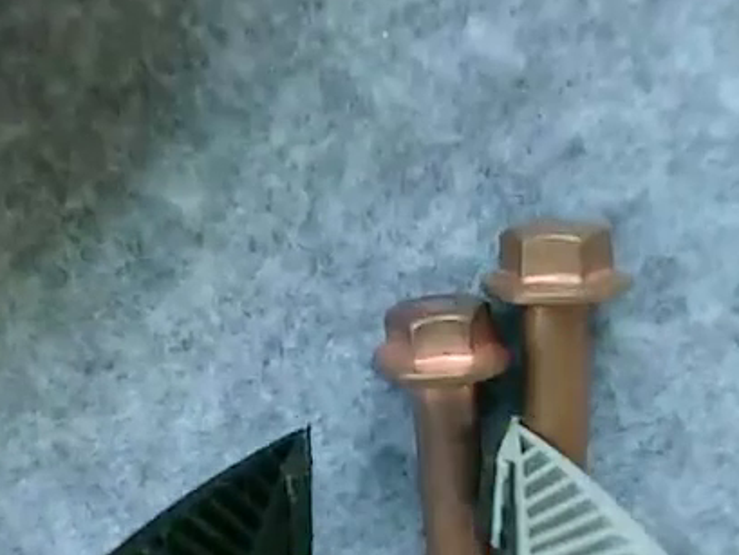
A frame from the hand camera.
* **distance from camera to the spot at (201, 357):** 11.9 centimetres.
* **the spot at (174, 105) depth (from camera):** 11.2 centimetres.
* **the spot at (205, 378) z-depth:** 11.9 centimetres.
* **camera range to the spot at (373, 463):** 12.2 centimetres.
* **the spot at (24, 485) distance to camera:** 12.2 centimetres.
* **depth reading for the spot at (214, 308):** 11.7 centimetres.
* **the spot at (277, 514) camera distance:** 11.0 centimetres.
